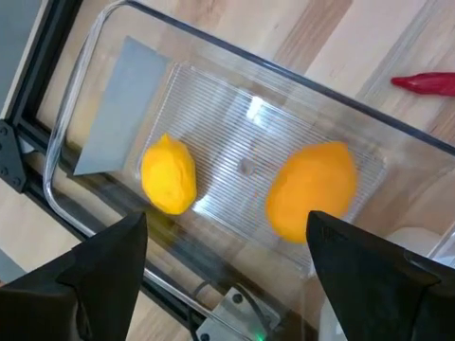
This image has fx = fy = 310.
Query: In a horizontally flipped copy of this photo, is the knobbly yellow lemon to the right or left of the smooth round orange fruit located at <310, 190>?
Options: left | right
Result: right
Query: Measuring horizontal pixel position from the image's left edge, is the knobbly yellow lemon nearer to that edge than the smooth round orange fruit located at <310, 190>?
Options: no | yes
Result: yes
